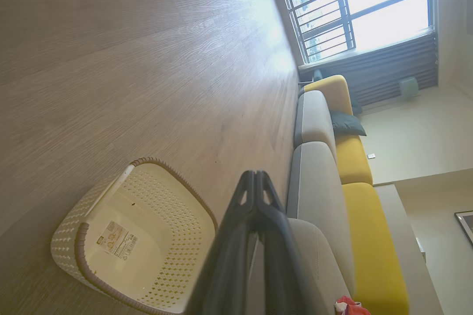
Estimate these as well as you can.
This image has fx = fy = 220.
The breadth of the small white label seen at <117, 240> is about 75 millimeters.
